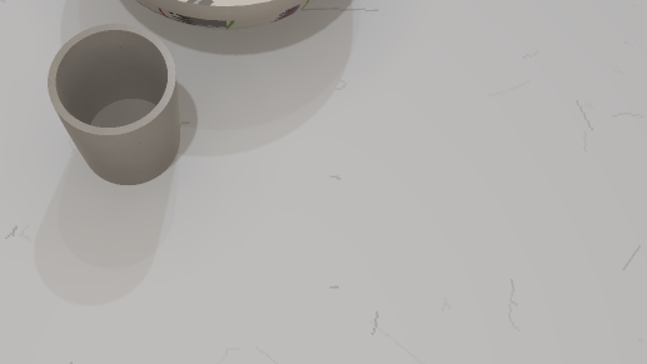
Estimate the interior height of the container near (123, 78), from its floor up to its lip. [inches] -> 1.7 inches.
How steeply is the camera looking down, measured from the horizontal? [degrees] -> 68 degrees.
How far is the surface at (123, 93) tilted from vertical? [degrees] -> 5 degrees.
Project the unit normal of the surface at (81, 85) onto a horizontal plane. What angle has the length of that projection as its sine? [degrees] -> 88 degrees.
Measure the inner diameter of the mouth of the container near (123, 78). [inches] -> 1.3 inches.
